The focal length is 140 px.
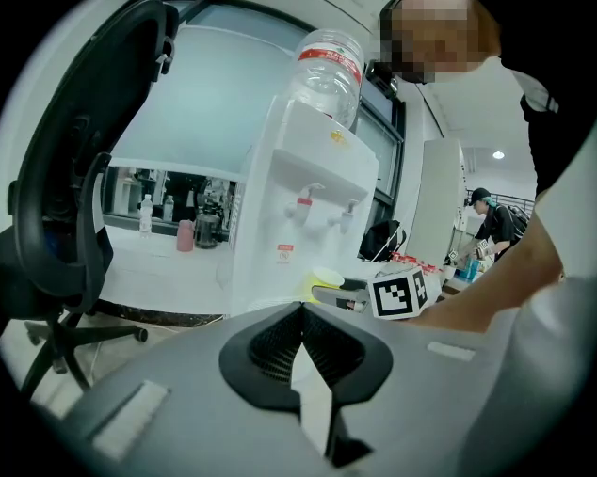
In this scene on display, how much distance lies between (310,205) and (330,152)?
10.7 cm

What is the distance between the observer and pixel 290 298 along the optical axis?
0.306 meters

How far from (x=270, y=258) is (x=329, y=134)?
25.4cm

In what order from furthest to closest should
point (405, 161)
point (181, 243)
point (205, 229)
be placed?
point (405, 161) > point (205, 229) > point (181, 243)

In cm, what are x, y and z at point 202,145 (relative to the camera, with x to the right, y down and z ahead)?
(-55.9, -54.3, 65.1)

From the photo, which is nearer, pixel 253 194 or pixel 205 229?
pixel 253 194

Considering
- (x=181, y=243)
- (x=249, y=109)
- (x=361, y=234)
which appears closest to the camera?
(x=361, y=234)

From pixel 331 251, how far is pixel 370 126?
1537mm

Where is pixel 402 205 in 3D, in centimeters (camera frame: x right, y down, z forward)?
(115.8, -36.9, 135.2)

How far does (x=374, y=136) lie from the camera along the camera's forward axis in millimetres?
1169

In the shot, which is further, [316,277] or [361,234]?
[361,234]

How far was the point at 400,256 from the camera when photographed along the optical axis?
99.8 cm

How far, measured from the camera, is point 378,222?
3.978ft

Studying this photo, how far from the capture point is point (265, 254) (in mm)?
261

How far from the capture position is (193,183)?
916mm

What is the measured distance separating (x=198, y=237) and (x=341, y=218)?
2.197ft

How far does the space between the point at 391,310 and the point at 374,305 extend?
0.025 meters

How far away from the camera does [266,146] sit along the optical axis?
183 millimetres

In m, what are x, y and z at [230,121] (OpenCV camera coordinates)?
(-0.420, -0.714, 0.676)

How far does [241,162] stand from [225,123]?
0.269 meters

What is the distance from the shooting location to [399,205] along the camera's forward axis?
1.383 m

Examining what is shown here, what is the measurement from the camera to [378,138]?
1199 millimetres
